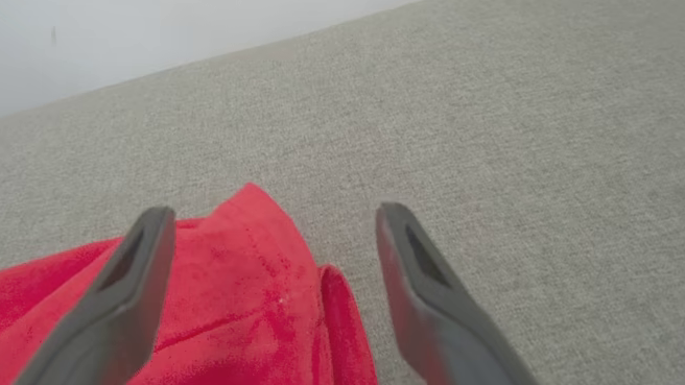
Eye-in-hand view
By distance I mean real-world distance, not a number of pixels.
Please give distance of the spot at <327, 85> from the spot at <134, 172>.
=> I'd say 115 mm.
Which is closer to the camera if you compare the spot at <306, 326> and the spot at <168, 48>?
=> The spot at <306, 326> is in front.
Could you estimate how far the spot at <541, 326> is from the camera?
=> Close to 158 mm.
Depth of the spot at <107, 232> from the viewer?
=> Estimated at 215 mm.
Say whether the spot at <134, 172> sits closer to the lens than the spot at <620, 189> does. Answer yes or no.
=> No
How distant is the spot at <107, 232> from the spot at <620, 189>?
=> It comes to 207 mm.
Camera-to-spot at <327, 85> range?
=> I'd say 288 mm.
